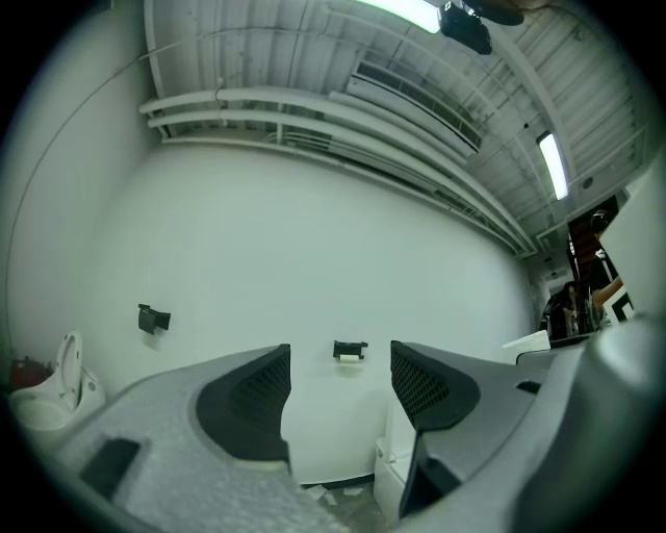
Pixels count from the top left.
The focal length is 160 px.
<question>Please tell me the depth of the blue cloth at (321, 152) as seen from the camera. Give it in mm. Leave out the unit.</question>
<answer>No blue cloth visible</answer>
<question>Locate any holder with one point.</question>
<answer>(351, 351)</answer>
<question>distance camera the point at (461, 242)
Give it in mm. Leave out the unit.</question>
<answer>1588</answer>
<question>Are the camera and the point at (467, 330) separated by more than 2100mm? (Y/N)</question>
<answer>N</answer>
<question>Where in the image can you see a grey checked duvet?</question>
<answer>Not in the image</answer>
